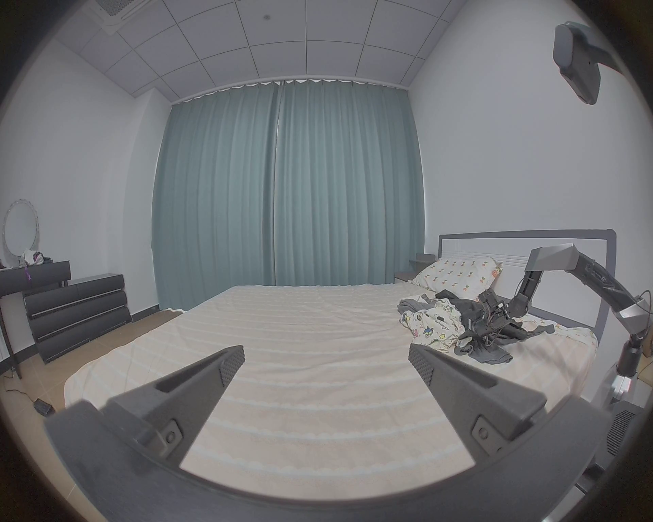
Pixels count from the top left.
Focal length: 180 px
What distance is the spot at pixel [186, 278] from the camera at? 174.0 cm
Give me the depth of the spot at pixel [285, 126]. 165.1 cm
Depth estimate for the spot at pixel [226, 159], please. 163.9 cm
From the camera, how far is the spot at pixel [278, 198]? 171.5 cm
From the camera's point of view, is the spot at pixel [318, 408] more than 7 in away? yep
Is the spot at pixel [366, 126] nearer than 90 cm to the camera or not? nope
